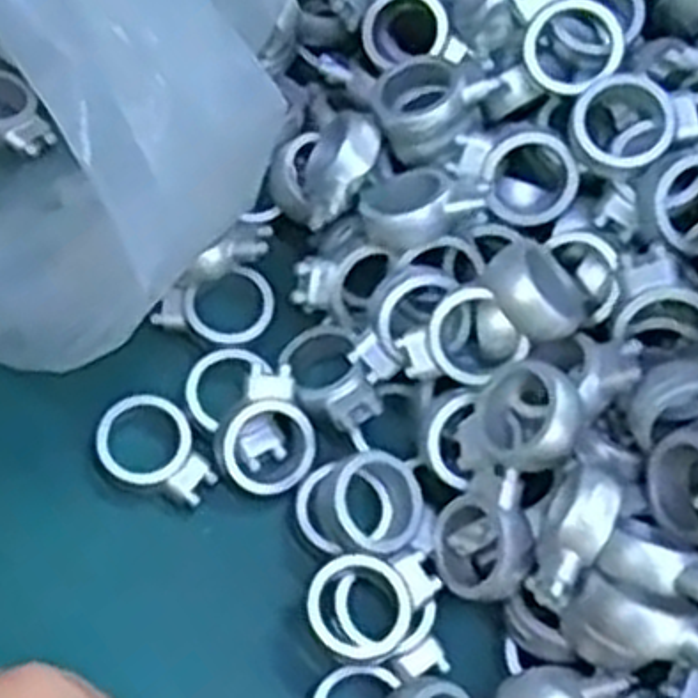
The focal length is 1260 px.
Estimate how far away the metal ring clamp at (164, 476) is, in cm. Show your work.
Edge pixels: (94, 432), (218, 477)
Physical span ≈ 3.5 cm
Span in the image = √((218 - 94)² + (477 - 432)²) = 132 px
Depth = focal length × physical span / span in the image = 1260 × 3.5 / 132 = 33.4 cm
